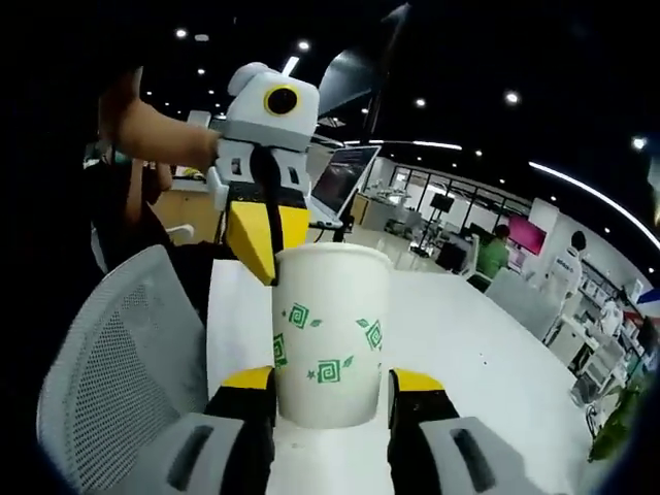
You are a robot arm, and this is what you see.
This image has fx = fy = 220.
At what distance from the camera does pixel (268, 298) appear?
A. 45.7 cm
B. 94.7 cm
A
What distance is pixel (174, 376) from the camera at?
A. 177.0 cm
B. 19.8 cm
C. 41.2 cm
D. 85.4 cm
B
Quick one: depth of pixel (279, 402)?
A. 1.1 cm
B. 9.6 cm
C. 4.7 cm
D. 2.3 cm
B
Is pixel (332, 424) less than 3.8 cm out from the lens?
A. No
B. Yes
A
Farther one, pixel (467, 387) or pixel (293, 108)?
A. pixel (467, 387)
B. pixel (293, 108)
A
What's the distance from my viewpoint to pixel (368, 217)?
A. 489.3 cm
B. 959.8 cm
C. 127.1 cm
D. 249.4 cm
A
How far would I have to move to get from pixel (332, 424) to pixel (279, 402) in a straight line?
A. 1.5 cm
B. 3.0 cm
B
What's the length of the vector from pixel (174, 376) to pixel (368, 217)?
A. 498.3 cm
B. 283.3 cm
A
